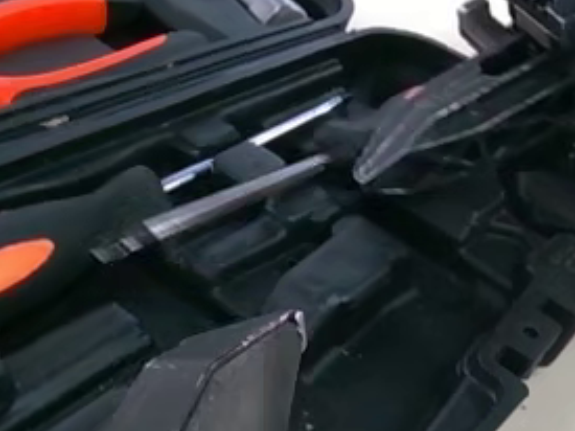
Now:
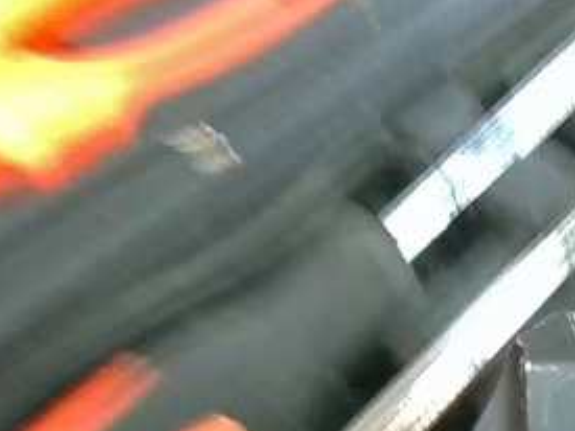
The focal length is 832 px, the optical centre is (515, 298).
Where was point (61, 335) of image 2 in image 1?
out of view
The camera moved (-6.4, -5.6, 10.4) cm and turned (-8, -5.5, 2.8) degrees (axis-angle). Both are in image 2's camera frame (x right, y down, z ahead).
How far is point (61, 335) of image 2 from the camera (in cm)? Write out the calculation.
In image 1: out of view, so can't triangulate
Estimated depth ≈ 9.3 cm
